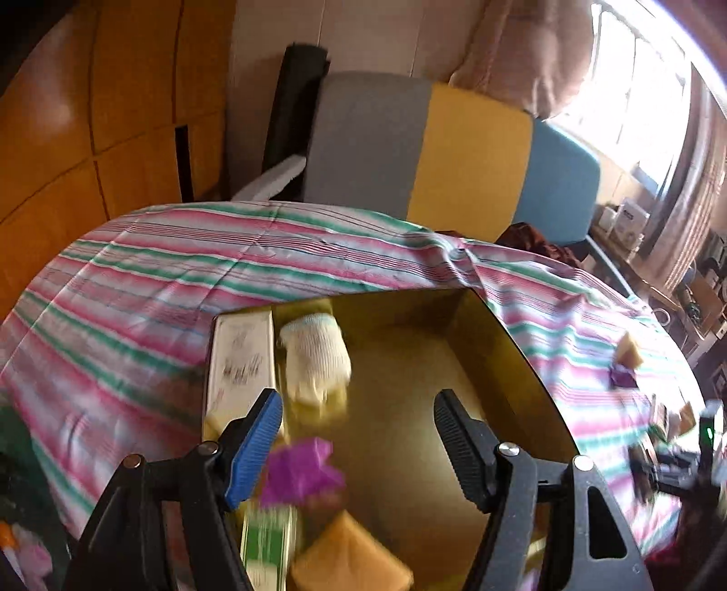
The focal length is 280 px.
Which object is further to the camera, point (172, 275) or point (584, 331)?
point (584, 331)

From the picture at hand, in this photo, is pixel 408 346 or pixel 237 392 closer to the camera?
pixel 237 392

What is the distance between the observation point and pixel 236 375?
19.3cm

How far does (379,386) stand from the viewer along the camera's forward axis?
26.2cm

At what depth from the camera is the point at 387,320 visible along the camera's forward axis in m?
0.306

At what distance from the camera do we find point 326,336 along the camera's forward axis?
243mm

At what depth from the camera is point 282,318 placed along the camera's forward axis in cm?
25.7

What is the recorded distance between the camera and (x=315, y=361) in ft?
0.742

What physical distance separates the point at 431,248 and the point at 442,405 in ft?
1.194

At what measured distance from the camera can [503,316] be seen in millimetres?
369

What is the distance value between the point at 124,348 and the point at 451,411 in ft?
1.119

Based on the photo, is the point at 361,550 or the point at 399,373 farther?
the point at 399,373

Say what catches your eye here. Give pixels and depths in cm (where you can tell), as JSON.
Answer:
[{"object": "gold-lined box", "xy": [505, 339], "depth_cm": 25.5}, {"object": "yellow sponge", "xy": [350, 559]}, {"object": "rolled white sock", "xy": [316, 357], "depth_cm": 22.8}, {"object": "purple wrapper", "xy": [302, 468], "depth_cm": 15.9}, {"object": "white carton", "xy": [241, 359], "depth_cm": 20.3}, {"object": "green pack", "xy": [268, 541], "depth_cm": 12.7}]

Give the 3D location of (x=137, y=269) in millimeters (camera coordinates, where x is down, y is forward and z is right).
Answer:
(-78, 338, -347)

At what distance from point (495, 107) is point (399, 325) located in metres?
0.904

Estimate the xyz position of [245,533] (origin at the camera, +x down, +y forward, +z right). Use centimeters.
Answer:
(13.7, 12.8, -7.1)

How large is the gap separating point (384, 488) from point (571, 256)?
2.567 ft

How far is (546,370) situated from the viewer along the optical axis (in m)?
0.284
